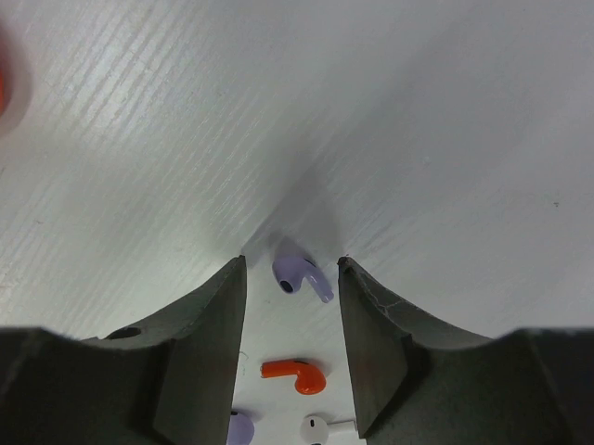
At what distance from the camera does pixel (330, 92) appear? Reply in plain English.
Along the camera's viewing axis, pixel (330, 92) is 126 millimetres out.
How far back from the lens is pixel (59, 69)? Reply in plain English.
Pixel (59, 69) lies at roughly 119 millimetres from the camera.
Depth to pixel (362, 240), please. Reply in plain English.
Measured from the camera, pixel (362, 240) is 152 millimetres away.
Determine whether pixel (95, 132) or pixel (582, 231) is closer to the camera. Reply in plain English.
Looking at pixel (95, 132) and pixel (582, 231), what sits nearer the lens is pixel (95, 132).
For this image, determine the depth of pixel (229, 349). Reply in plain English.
Along the camera's viewing axis, pixel (229, 349) is 106 millimetres out.
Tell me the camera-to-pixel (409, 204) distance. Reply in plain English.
The camera is separated from pixel (409, 204) by 146 millimetres.
